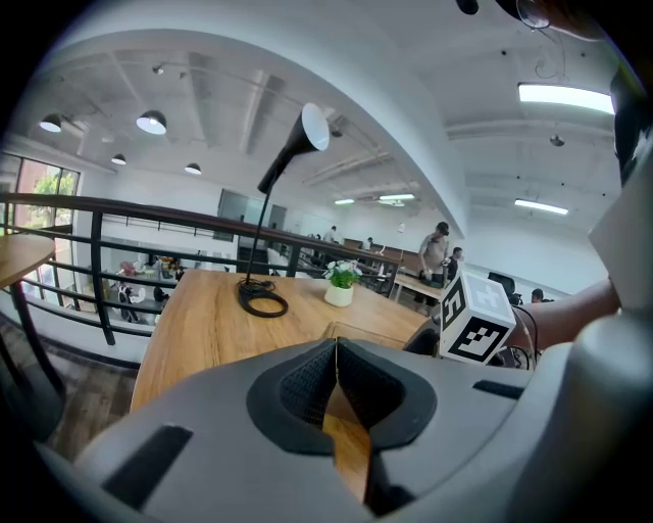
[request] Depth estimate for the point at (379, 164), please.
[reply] Roughly 353 centimetres
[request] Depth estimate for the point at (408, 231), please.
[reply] Roughly 473 centimetres
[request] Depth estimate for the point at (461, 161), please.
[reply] Roughly 250 centimetres
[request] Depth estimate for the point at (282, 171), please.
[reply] Roughly 46 centimetres
